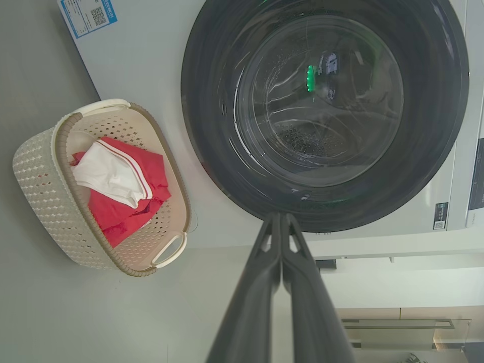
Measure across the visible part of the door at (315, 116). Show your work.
Real span ≈ 47.1 cm
Edges: (183, 116), (463, 116)
Span in pixels = 463 − 183 = 280 px
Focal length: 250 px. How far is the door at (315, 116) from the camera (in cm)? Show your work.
Depth = focal length × real span ÷ span in pixels = 250 × 47.1 ÷ 280 = 42.1 cm
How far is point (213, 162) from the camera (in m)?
0.482
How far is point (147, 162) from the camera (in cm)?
48.6
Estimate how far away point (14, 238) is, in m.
0.375
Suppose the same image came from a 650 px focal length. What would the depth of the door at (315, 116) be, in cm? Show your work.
Depth = focal length × real span ÷ span in pixels = 650 × 47.1 ÷ 280 = 109.3 cm
